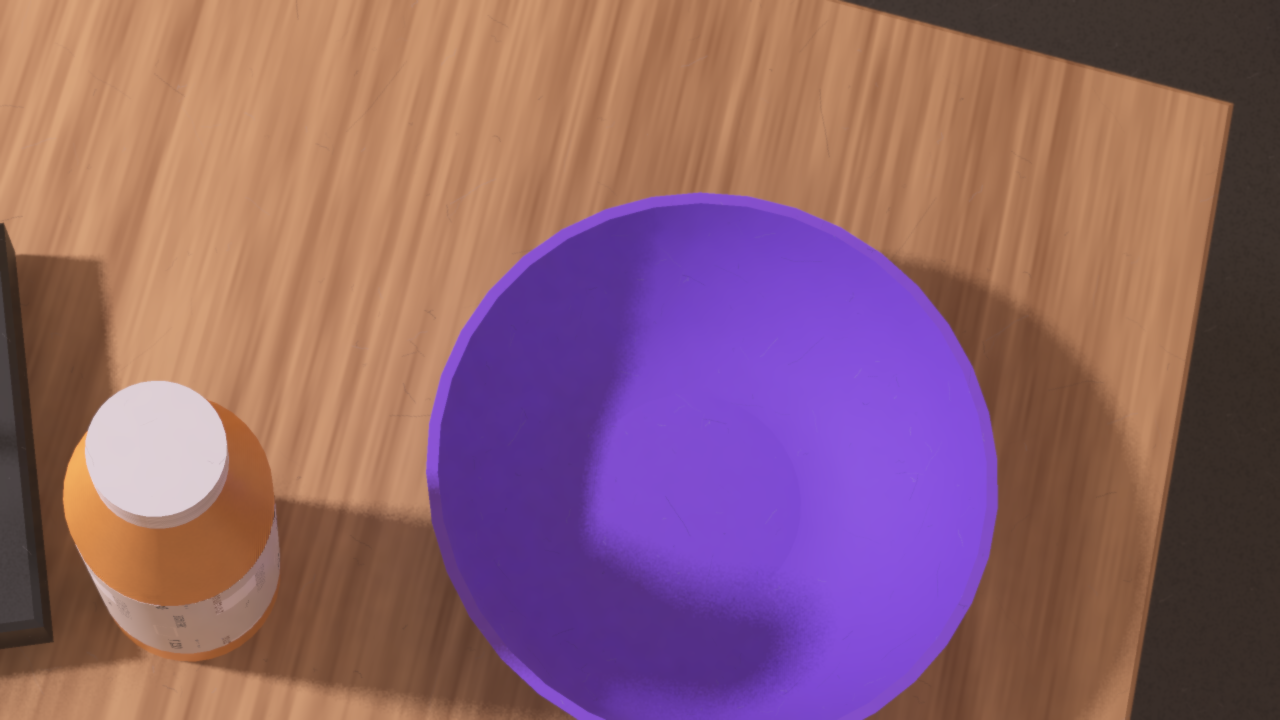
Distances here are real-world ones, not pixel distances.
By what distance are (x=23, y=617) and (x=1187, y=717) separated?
1.145m

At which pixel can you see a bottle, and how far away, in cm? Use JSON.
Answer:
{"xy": [175, 521], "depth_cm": 54.1}

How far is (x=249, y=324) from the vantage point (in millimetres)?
700

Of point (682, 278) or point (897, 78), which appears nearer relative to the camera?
point (682, 278)

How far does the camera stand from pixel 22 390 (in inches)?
26.22

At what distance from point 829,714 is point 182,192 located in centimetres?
23.4

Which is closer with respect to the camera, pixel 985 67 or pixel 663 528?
pixel 663 528

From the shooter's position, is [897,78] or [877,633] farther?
[897,78]

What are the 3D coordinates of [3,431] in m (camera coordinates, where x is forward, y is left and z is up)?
(0.654, 0.167, -0.019)

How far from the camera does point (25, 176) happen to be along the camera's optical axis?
704 mm

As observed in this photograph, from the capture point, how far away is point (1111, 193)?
2.437ft

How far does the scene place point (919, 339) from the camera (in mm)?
683

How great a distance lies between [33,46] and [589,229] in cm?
17.4

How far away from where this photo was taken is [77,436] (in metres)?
0.686

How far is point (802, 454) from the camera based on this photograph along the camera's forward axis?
705 mm

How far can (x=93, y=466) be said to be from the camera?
53.4 cm

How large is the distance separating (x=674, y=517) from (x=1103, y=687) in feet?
0.427

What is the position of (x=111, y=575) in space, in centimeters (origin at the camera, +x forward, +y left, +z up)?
(57.2, 12.1, -4.9)
